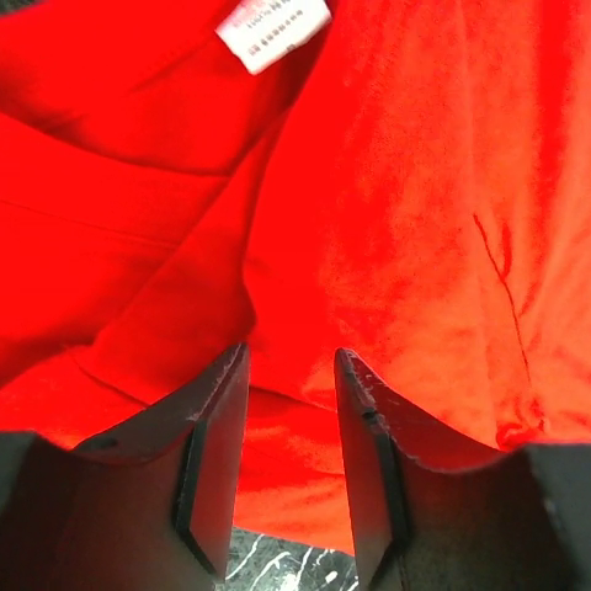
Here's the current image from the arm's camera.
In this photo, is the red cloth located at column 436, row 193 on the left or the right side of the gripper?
right
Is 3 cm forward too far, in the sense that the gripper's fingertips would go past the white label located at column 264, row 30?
No.
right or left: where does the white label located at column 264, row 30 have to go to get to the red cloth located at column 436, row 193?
right
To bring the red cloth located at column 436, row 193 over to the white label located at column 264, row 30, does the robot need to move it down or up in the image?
up
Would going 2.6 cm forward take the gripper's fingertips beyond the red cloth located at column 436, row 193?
No.
